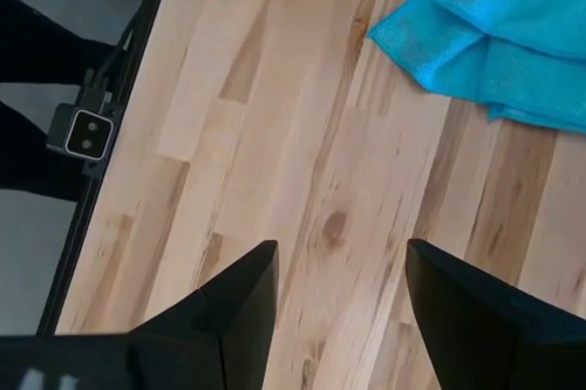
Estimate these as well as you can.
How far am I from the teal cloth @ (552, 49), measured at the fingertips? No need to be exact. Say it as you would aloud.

Twenty-eight centimetres.

